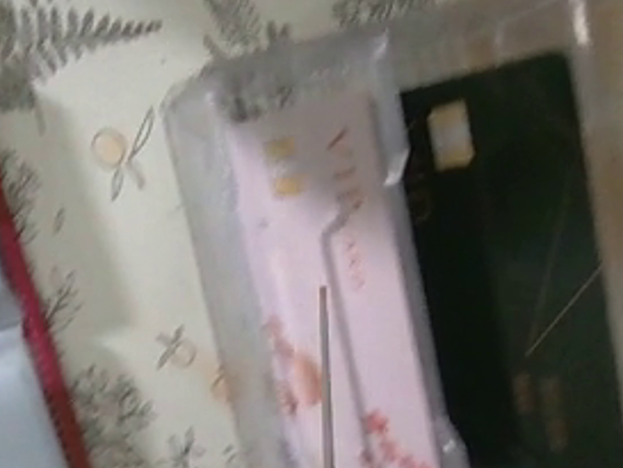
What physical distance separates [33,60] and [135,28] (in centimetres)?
2.6

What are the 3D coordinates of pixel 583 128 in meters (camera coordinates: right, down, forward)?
(0.046, -0.017, 0.152)

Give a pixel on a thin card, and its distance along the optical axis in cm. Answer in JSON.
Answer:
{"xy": [370, 343], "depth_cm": 17.6}

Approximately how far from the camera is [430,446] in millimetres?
170

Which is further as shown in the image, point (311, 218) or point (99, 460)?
point (99, 460)

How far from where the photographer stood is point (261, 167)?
0.189 metres

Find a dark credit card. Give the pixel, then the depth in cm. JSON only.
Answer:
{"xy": [519, 286], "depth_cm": 16.5}

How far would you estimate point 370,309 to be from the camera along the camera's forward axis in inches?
6.85

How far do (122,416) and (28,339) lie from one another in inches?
1.18

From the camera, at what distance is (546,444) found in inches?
6.57

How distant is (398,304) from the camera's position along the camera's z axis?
6.64 inches

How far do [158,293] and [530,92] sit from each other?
10.4 cm

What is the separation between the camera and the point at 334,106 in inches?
6.73

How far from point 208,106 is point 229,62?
0.43 inches

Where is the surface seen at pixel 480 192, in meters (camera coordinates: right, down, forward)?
(0.031, -0.007, 0.168)

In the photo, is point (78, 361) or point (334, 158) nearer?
point (334, 158)

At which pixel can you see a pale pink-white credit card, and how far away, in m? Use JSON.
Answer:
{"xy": [279, 297], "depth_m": 0.194}

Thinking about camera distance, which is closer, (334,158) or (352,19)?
(334,158)

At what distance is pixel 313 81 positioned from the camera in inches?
6.99

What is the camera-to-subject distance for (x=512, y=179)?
0.162 metres
